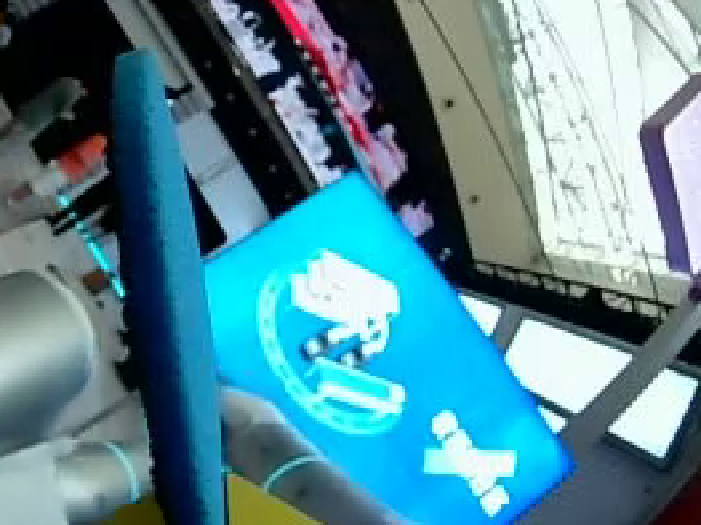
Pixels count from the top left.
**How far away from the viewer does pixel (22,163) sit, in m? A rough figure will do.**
6.07 metres.

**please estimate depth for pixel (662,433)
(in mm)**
2477 millimetres.

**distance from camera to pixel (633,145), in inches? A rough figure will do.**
208 inches.

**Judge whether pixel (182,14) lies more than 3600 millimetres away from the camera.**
Yes.

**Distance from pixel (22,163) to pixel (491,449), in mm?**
6654 millimetres.

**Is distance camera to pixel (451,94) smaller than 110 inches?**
No.

